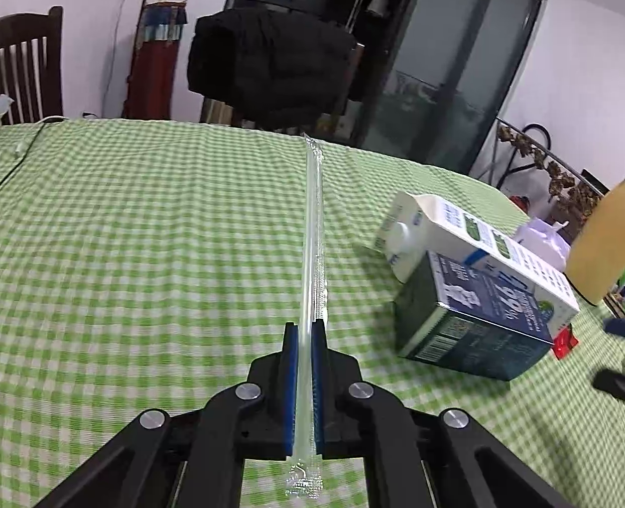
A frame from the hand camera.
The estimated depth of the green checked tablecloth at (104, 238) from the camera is 216 mm.
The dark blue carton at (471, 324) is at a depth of 193 mm.
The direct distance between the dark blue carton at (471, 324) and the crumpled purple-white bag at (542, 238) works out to 313 mm.
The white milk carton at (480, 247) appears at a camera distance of 246 mm.
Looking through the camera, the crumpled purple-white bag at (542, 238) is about 378 mm away.
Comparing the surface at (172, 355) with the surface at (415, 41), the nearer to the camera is the surface at (172, 355).
